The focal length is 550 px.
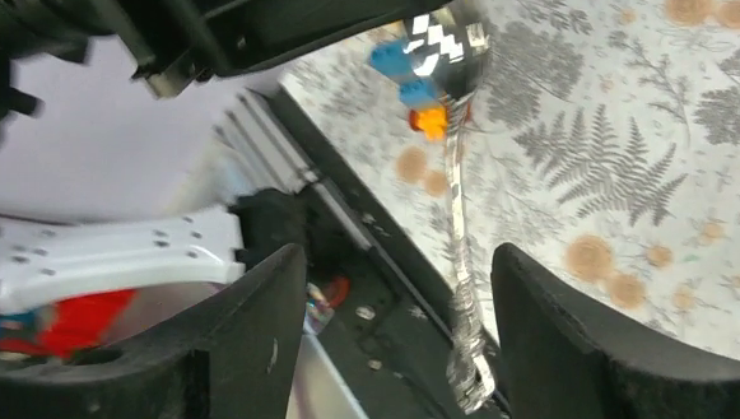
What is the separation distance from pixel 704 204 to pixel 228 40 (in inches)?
15.52

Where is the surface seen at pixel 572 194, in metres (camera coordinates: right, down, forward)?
(0.184, -0.014, 0.489)

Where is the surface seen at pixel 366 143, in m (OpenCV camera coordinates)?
(-0.004, -0.078, 0.648)

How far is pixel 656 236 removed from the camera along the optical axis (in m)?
0.440

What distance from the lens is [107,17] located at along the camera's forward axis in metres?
0.183

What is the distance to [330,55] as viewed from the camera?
0.715 meters

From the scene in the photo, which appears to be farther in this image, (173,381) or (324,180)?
(324,180)

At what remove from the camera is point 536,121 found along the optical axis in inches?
20.58

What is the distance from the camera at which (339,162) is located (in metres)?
0.671

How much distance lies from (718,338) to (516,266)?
0.373m

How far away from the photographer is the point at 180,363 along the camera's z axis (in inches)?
2.90

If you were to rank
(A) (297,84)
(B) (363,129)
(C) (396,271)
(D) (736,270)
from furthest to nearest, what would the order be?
(A) (297,84) > (B) (363,129) > (C) (396,271) > (D) (736,270)

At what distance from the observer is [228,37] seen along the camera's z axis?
0.634 feet

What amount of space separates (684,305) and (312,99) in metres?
0.490

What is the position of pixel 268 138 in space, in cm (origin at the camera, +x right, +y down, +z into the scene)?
(-13.7, -9.7, 75.3)

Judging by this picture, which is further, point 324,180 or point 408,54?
point 324,180

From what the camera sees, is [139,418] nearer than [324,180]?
Yes

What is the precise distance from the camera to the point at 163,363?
0.073 meters

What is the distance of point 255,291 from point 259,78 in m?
0.726

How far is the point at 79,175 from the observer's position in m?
0.747

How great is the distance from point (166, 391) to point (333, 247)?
0.551m

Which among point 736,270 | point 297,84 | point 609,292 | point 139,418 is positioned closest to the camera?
point 139,418

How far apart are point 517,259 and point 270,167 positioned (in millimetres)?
636
